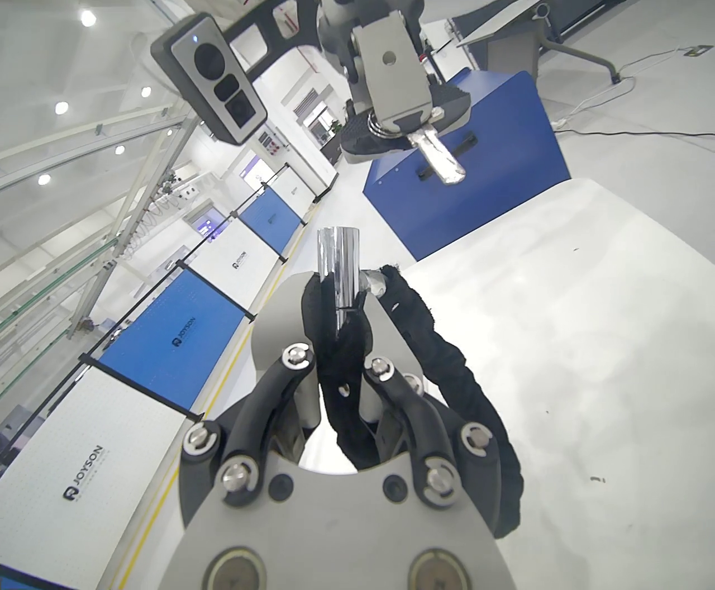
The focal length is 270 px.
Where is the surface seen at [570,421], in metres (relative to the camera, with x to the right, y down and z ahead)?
(0.246, 0.131, 0.273)

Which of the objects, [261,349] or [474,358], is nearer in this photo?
[261,349]

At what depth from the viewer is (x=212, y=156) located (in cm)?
559.3

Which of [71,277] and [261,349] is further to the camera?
[71,277]

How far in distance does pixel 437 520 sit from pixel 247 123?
0.735 ft

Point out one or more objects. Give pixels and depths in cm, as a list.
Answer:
- blue cabinet (480,147): 57.1 cm
- lock (338,269): 12.1 cm

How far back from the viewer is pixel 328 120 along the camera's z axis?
19.986 ft

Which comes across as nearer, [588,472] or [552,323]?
[588,472]

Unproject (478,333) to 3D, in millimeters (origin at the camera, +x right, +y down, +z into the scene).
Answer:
(222, 54, 430)

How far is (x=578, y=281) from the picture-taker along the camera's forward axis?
1.205ft

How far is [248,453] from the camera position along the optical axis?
0.209ft

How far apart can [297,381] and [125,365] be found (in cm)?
309.2

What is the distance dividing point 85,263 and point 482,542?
6693mm

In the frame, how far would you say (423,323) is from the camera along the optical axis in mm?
149

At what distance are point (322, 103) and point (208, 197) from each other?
3.272m

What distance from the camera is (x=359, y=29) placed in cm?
10.5

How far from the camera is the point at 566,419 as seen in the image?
10.89 inches

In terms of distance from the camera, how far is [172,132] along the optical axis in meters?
4.859
